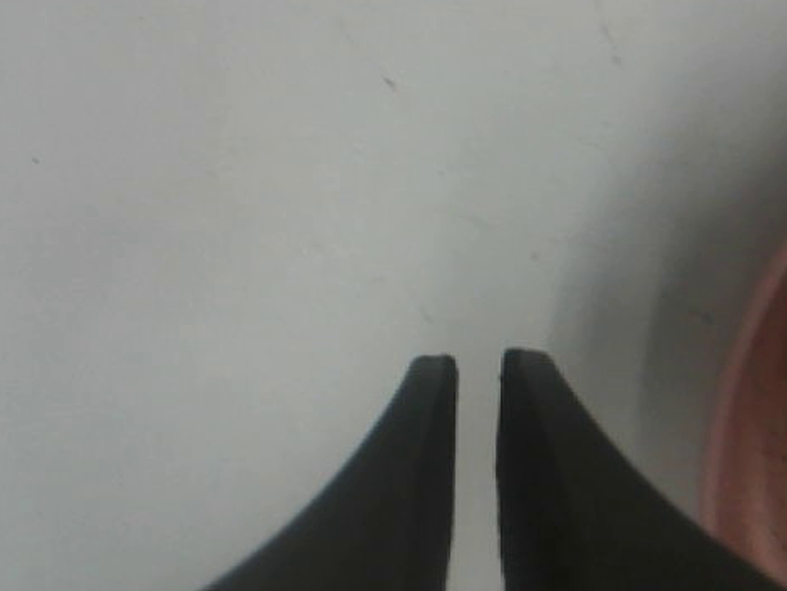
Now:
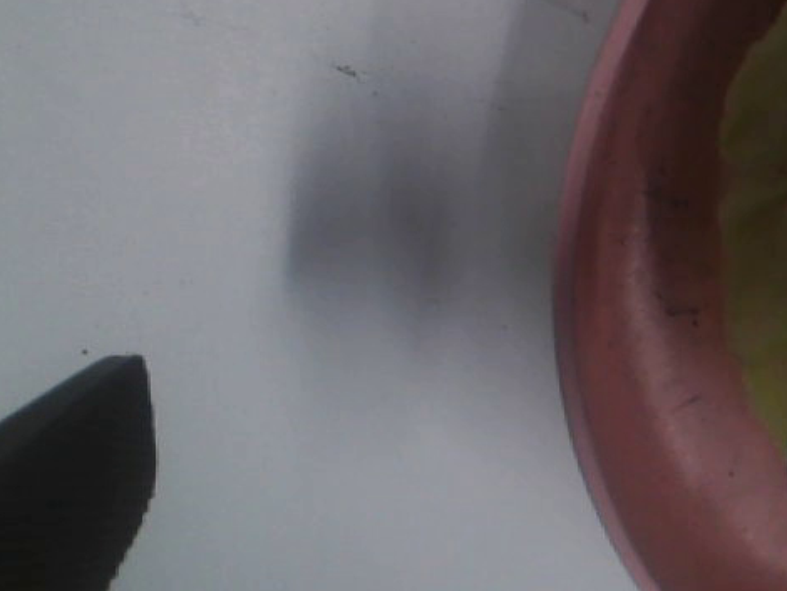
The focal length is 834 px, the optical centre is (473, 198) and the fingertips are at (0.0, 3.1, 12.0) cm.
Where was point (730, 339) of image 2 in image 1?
out of view
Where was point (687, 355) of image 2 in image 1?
out of view
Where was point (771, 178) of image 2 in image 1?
out of view
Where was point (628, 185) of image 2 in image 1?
[750, 445]
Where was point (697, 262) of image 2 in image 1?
out of view
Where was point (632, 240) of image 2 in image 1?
[754, 487]
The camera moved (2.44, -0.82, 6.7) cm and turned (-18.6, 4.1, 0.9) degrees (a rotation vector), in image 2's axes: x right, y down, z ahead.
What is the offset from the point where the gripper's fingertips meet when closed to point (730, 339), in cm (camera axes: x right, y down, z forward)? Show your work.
Same point in image 1: out of view, so can't triangulate
Depth by eye: about 15.1 cm
Right of the camera = (x - centre x) * depth / focal length = (730 - 473) * 15.1 / 834 = 4.7 cm
Down from the camera = (y - centre y) * depth / focal length = (339 - 198) * 15.1 / 834 = 2.6 cm
From the fingertips = (right, down, depth) - fingertips = (4.7, 2.6, 15.1) - (0.0, 3.1, 12.0) = (4.7, -0.5, 3.1) cm
Would the fingertips close on that exact spot? no
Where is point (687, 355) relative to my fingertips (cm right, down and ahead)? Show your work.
Same point in image 1: out of view, so can't triangulate
Depth by eye: about 16.2 cm
Right of the camera = (x - centre x) * depth / focal length = (687 - 473) * 16.2 / 834 = 4.2 cm
Down from the camera = (y - centre y) * depth / focal length = (355 - 198) * 16.2 / 834 = 3.0 cm
From the fingertips = (right, down, depth) - fingertips = (4.2, 3.0, 16.2) - (0.0, 3.1, 12.0) = (4.2, -0.1, 4.2) cm
Would the fingertips close on that exact spot? no
